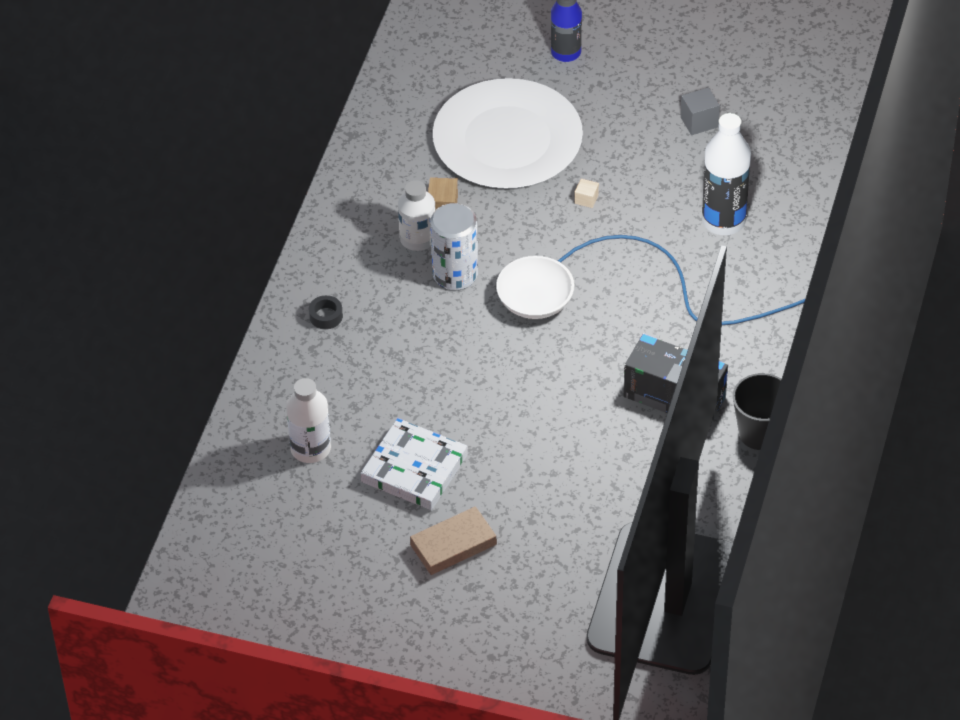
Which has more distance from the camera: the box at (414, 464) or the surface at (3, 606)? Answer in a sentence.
Of the pair the surface at (3, 606) and the box at (414, 464), the one farther out is the surface at (3, 606).
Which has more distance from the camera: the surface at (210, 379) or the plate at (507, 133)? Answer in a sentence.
Of the pair the plate at (507, 133) and the surface at (210, 379), the one farther out is the surface at (210, 379).
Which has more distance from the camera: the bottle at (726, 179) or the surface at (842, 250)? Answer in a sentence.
Of the pair the surface at (842, 250) and the bottle at (726, 179), the one farther out is the bottle at (726, 179).
